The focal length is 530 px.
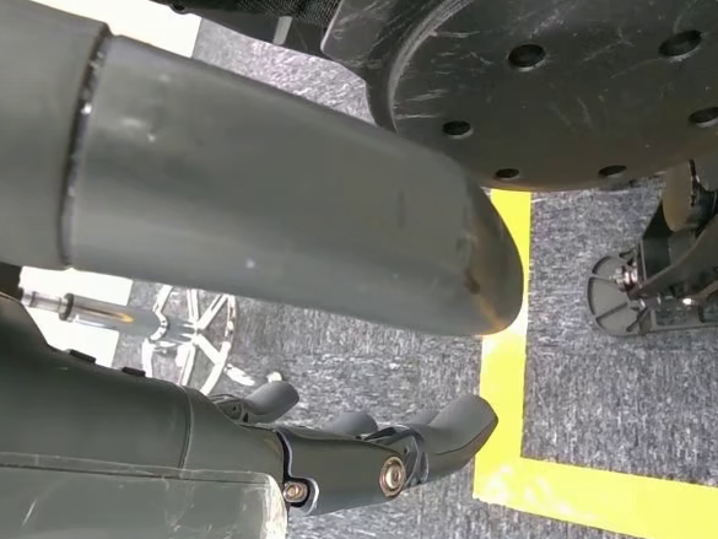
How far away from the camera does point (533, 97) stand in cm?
14.4

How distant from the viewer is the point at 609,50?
12.6 centimetres

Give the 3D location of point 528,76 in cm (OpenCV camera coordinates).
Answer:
(4.3, -4.9, 13.6)

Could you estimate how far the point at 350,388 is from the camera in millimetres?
897

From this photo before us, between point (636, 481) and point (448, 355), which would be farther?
point (448, 355)

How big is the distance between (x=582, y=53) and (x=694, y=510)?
596 millimetres

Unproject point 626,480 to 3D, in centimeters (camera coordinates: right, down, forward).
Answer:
(30.4, 24.0, 59.4)

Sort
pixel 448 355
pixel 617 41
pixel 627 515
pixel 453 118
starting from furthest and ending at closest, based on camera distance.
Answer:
pixel 448 355
pixel 627 515
pixel 453 118
pixel 617 41

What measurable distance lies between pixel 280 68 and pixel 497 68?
1310mm

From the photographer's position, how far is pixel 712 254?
41.9 centimetres

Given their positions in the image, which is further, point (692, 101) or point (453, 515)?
point (453, 515)

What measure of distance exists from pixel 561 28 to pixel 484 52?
1.8cm

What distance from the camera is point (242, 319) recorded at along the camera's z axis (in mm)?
1144

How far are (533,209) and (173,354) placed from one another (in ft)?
2.70

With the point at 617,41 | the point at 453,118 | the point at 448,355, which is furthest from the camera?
the point at 448,355

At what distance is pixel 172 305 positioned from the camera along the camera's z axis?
117.7cm

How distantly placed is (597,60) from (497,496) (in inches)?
26.19

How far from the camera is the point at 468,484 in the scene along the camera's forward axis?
714 mm

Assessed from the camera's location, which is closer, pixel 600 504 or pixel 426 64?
pixel 426 64

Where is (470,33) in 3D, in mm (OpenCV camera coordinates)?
(26, -56, 126)

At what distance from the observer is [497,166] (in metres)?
0.18

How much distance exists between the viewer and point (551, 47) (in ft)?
0.41

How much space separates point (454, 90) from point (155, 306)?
1.19m
